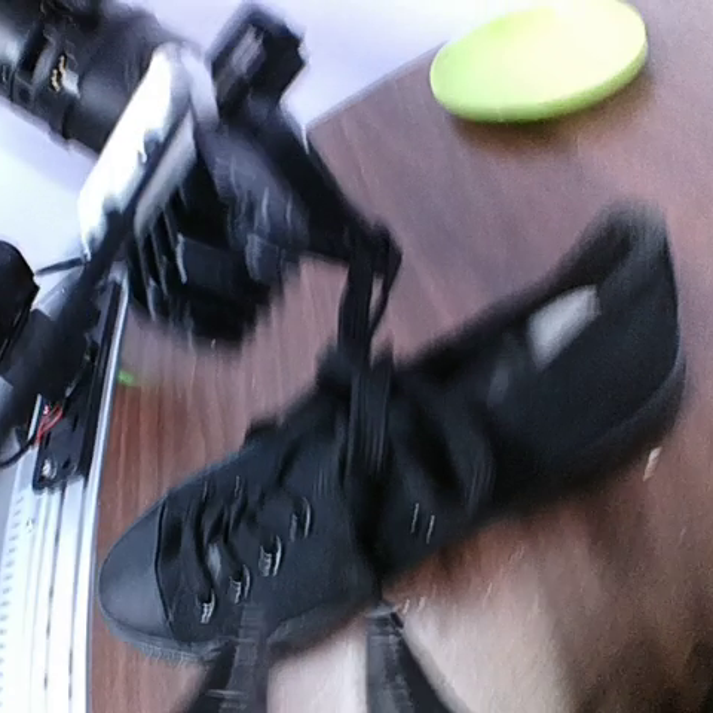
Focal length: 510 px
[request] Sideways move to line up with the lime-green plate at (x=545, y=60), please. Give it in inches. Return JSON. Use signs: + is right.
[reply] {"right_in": 6}
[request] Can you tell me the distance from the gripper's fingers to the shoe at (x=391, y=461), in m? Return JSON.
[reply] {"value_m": 0.05}
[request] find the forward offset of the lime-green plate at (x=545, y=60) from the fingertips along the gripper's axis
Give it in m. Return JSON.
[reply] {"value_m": 0.26}
